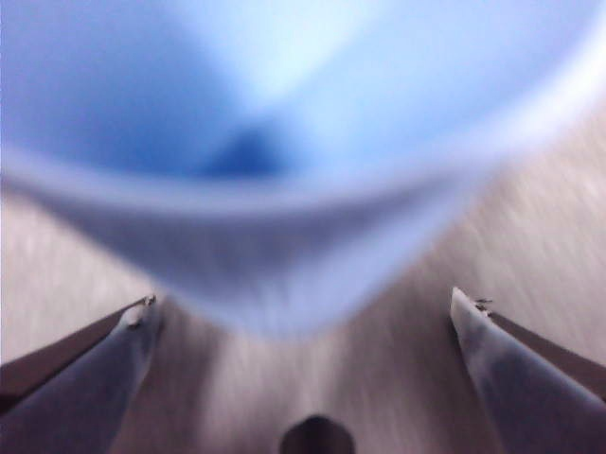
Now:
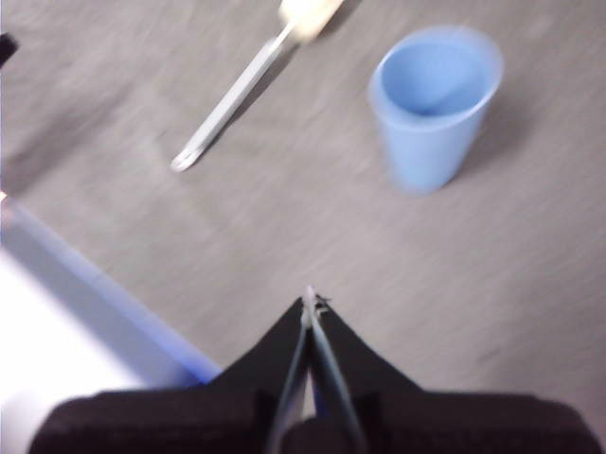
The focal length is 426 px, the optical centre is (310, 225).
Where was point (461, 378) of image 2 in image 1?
out of view
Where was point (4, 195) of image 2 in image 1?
out of view
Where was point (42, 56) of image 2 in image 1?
out of view
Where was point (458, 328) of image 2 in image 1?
out of view
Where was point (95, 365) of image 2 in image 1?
out of view
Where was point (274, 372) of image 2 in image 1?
on the gripper
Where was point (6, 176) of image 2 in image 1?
out of view
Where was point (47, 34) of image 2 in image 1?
out of view
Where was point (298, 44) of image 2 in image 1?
out of view
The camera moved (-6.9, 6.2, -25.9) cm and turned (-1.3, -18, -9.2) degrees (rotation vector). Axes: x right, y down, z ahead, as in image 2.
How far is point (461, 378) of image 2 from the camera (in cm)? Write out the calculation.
Same point in image 1: out of view, so can't triangulate
Estimated depth ≈ 31.7 cm
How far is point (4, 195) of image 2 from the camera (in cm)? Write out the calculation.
Same point in image 1: out of view, so can't triangulate
Estimated depth ≈ 48.0 cm
